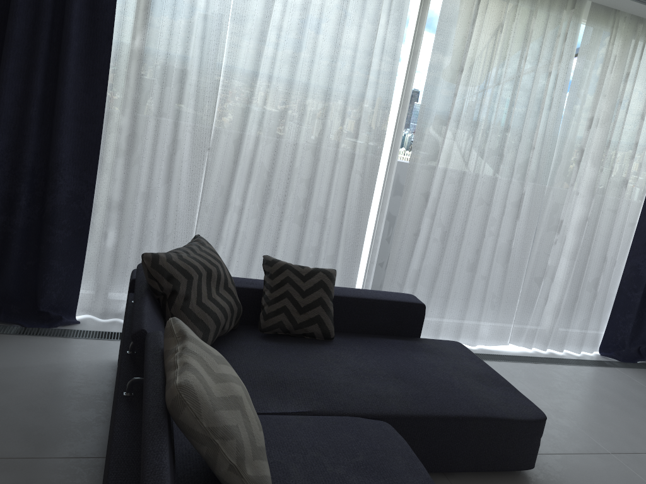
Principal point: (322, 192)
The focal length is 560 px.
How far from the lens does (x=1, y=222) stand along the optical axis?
304 cm

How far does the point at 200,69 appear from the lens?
3.22m

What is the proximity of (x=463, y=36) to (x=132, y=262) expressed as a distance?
2512mm

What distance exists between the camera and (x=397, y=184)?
3.92 meters

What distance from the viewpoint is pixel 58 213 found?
10.1 feet

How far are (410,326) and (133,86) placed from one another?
208 cm

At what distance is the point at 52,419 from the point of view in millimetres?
2305

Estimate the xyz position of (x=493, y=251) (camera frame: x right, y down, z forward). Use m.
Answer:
(1.21, 0.42, 3.98)

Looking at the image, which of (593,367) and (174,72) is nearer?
(174,72)

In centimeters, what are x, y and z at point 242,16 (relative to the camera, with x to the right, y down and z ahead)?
(-47, -103, 325)

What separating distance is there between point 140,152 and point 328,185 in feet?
3.82

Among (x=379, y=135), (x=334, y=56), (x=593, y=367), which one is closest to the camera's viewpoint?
(x=334, y=56)

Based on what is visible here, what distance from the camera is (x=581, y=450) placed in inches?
114

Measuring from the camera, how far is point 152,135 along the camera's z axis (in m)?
3.23

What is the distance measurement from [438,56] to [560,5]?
96cm

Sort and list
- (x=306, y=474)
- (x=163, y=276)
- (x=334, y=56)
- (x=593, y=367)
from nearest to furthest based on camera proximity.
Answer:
(x=306, y=474) < (x=163, y=276) < (x=334, y=56) < (x=593, y=367)

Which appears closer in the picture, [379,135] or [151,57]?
[151,57]

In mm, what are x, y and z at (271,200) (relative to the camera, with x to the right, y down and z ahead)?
(-324, 49, 3514)

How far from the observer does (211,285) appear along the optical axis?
2.51 meters

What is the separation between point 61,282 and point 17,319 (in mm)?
297

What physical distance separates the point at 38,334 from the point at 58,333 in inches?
4.0

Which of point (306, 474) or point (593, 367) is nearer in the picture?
point (306, 474)

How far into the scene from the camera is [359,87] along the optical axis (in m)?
3.54
